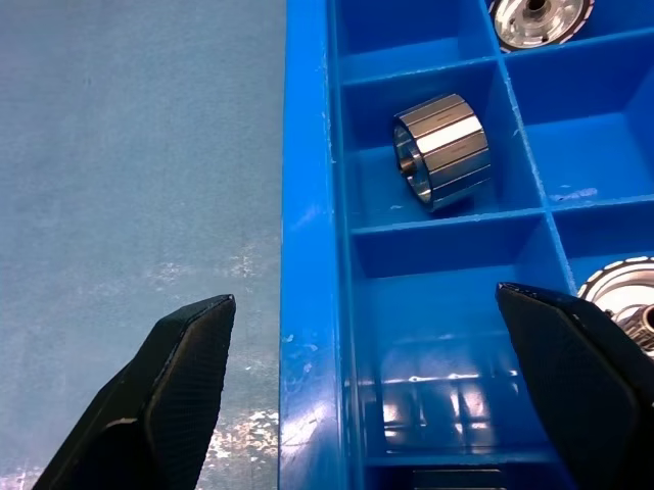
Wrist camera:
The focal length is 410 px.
Operator: Give the depth of the surface at x=104, y=62 relative to the camera. Answer in inches.
Robot: 10.3 in
Operator: What's the camera depth reading for the surface at x=548, y=396? Answer in inches.
Robot: 3.2 in
Operator: distance camera the surface at x=479, y=371
Answer in inches.
Robot: 5.6 in
